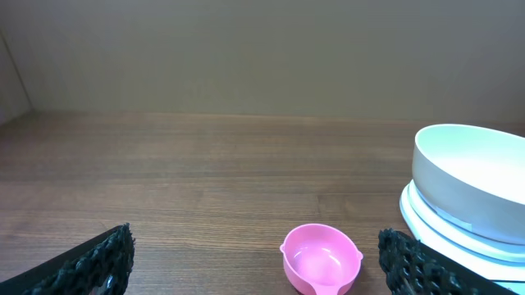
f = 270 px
What's the distance between the gripper's fingertips and the pink scoop?
about 21.3 cm

closest to fingertips? the bowl seen at (469,156) / the scale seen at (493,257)
the scale

